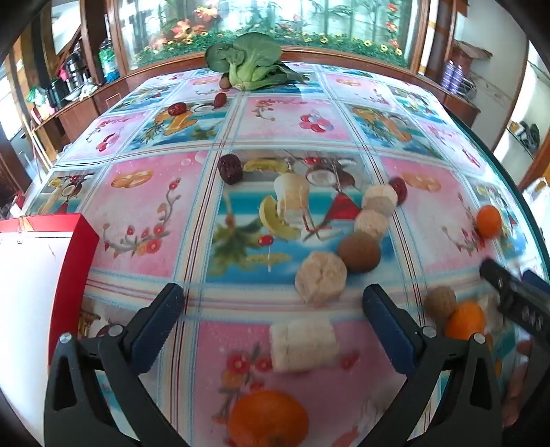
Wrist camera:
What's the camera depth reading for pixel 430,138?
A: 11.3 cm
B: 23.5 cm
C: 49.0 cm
B
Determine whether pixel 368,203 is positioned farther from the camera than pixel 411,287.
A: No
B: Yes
B
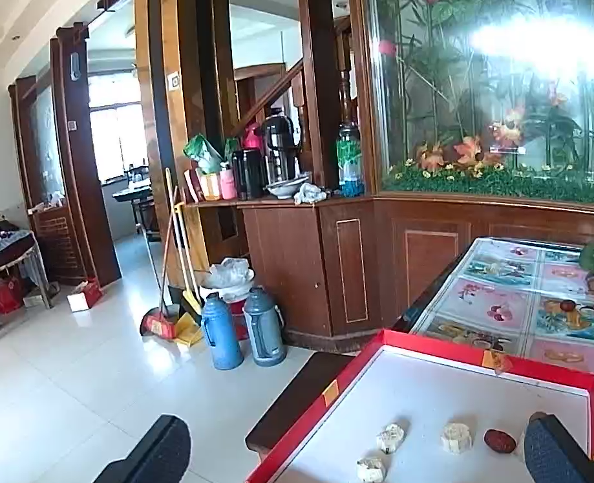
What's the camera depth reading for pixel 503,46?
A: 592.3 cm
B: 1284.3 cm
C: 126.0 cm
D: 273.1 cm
C
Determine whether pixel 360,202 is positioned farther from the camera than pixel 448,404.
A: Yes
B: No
A
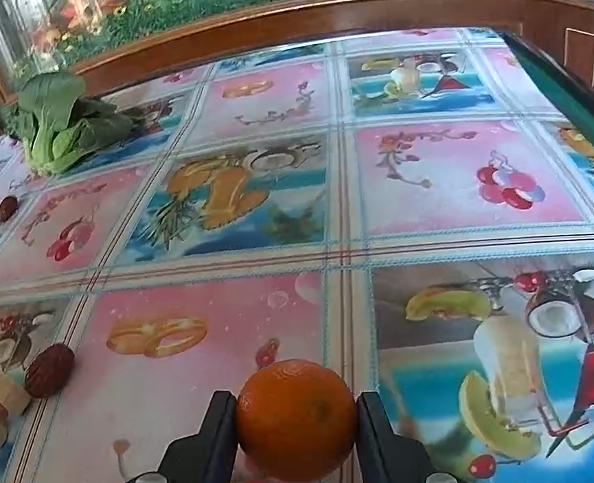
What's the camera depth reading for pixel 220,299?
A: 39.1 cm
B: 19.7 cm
B
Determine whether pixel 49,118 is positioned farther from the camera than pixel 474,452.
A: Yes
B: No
A
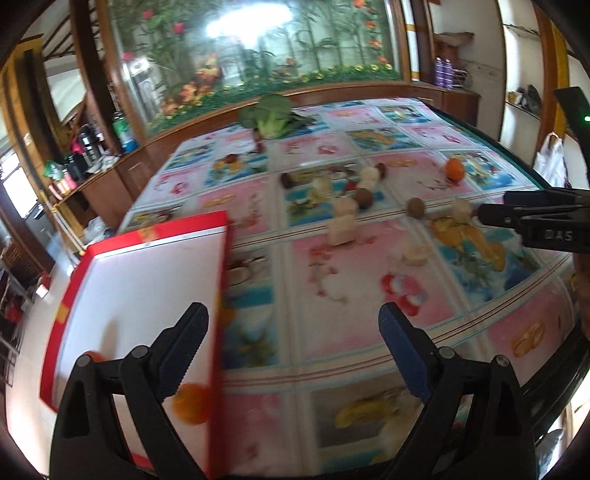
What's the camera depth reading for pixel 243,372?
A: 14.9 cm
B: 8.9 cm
A
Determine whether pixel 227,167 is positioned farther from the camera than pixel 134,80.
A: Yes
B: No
B
